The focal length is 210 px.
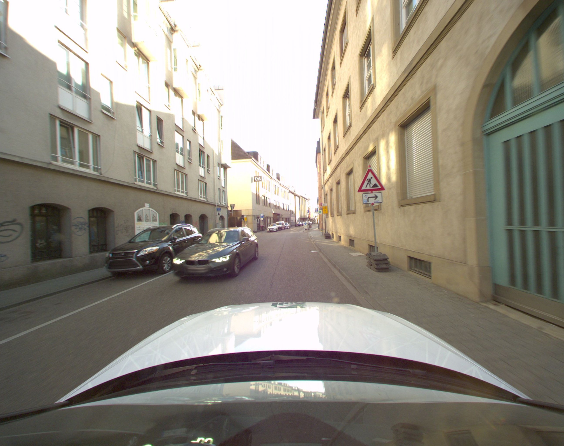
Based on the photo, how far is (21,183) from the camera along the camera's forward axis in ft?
19.6

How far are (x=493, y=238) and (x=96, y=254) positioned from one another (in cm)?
1169

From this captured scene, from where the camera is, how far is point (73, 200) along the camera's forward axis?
7342 mm

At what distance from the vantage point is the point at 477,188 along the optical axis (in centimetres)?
358

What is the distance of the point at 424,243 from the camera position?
4.89 m

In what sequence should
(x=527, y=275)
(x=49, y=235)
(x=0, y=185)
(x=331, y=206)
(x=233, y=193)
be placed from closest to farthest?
(x=527, y=275) < (x=0, y=185) < (x=49, y=235) < (x=331, y=206) < (x=233, y=193)

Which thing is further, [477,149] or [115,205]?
[115,205]

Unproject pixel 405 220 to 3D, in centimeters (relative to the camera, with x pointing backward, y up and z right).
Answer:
(-571, 5, 323)

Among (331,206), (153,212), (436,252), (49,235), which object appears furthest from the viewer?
(331,206)

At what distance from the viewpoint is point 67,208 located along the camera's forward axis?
717 cm

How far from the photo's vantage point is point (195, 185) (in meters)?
16.5

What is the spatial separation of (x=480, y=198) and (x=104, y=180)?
38.4 feet

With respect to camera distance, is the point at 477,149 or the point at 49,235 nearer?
the point at 477,149

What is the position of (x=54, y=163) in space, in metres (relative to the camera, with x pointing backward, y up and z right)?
(-6.85, 1.88, -7.51)

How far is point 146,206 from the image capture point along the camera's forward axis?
1095 cm

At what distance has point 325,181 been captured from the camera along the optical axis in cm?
1954

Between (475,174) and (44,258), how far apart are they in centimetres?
1163

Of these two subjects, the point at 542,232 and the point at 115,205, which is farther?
the point at 115,205

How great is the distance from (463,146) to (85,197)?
11.2m

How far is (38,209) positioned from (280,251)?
9.11m

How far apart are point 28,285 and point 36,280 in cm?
27

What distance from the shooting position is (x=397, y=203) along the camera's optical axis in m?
6.03

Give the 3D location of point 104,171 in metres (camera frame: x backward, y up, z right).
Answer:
(-8.65, 2.05, -7.42)
